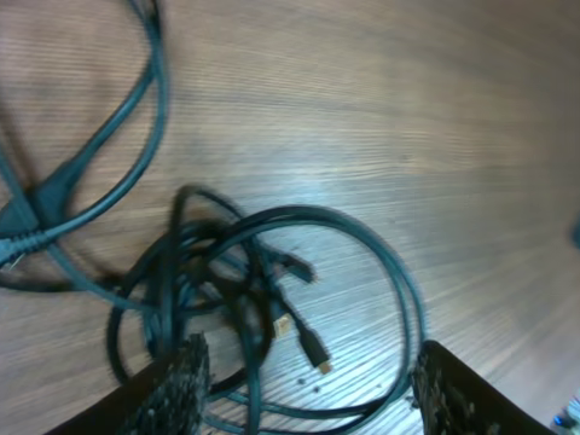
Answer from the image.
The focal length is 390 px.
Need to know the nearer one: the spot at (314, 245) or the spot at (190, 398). The spot at (190, 398), by the look of it.
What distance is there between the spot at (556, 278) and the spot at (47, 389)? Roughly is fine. ~626 millimetres
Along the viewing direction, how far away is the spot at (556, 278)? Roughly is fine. Depth: 552 millimetres.
